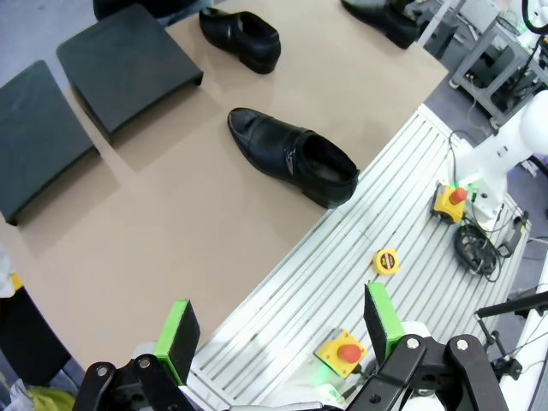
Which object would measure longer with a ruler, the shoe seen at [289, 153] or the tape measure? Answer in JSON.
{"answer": "shoe"}
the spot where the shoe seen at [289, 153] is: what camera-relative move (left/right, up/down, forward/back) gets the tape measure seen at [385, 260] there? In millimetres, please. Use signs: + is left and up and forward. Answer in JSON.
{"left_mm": 234, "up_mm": 211, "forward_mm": -184}
